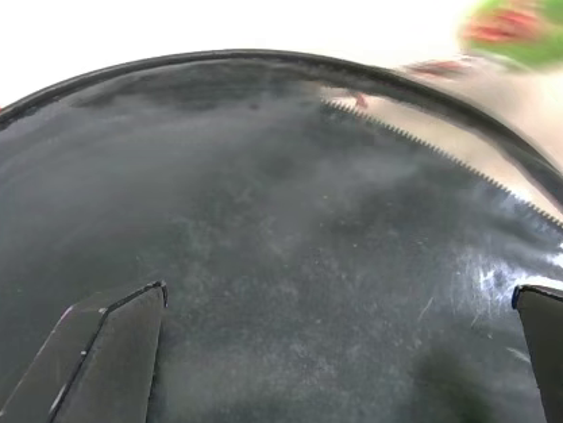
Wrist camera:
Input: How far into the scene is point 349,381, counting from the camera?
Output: 105 mm.
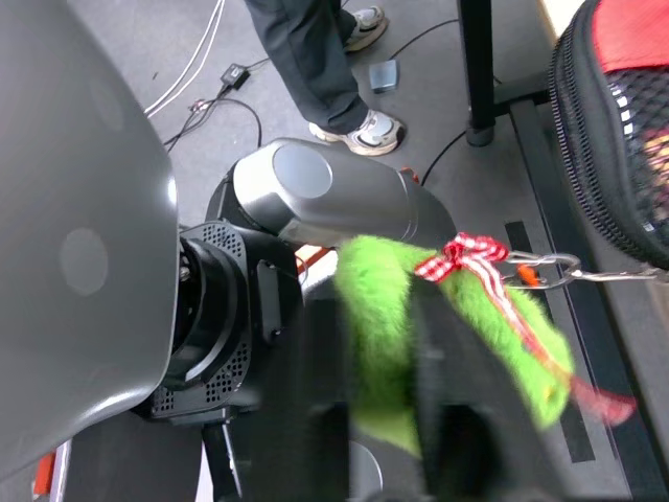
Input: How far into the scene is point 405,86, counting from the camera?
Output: 1101 mm.
